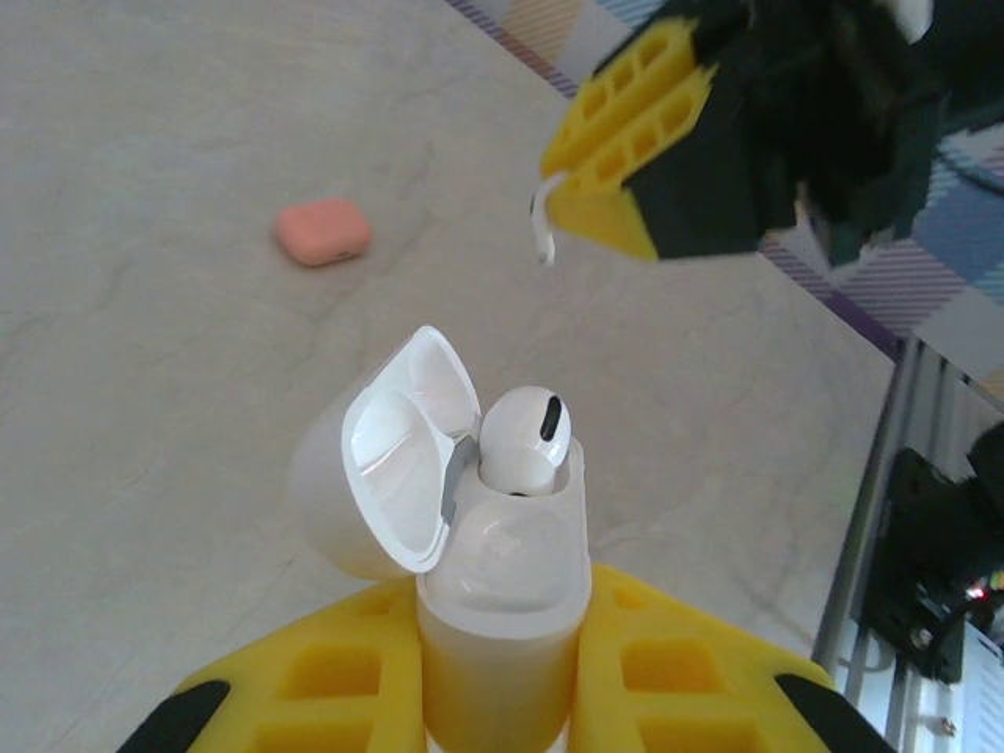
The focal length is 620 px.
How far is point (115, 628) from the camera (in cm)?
24.7
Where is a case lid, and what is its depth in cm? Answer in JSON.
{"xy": [392, 454], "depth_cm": 8.0}
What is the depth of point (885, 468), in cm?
51.1
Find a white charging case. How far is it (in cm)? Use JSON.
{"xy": [502, 549], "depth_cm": 7.9}
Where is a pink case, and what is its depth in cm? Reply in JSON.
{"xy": [322, 231], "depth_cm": 39.7}
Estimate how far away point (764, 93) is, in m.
0.16
